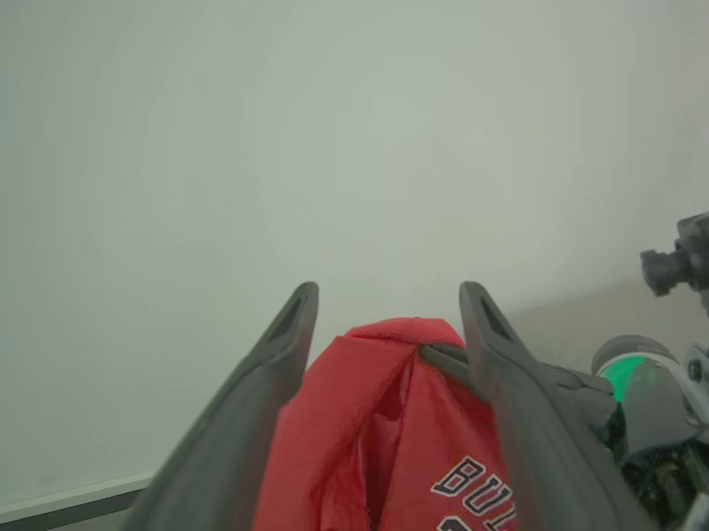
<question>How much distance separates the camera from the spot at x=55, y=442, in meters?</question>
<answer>0.552 m</answer>
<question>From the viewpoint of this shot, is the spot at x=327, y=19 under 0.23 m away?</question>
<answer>no</answer>
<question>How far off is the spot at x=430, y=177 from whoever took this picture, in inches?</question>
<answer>25.6 in</answer>
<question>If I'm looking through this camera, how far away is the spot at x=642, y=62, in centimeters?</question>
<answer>73.7 cm</answer>
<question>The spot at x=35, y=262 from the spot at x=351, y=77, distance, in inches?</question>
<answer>19.8 in</answer>
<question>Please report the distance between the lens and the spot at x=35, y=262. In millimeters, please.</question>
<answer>482 mm</answer>
